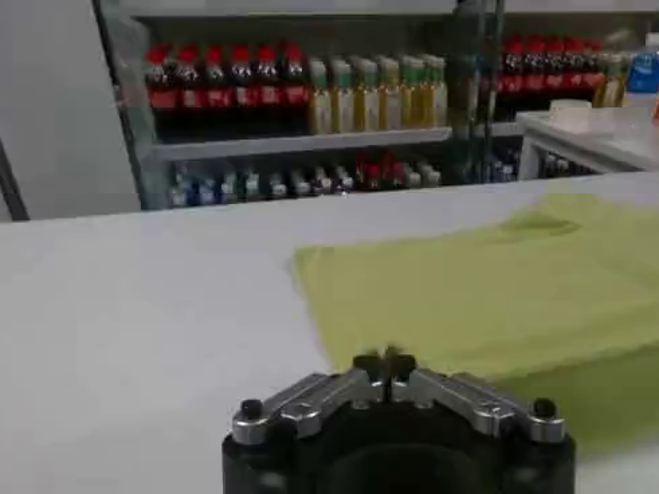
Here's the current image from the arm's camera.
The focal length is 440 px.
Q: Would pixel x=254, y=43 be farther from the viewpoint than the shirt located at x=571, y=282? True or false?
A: True.
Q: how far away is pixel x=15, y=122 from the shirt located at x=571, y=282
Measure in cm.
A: ~197.5 centimeters.
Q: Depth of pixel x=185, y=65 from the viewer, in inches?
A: ~48.0 inches.
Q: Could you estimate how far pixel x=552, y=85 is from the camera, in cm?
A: ~138.2 centimeters.
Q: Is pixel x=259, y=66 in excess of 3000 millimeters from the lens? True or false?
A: False.
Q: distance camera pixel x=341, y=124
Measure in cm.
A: ~132.5 centimeters.
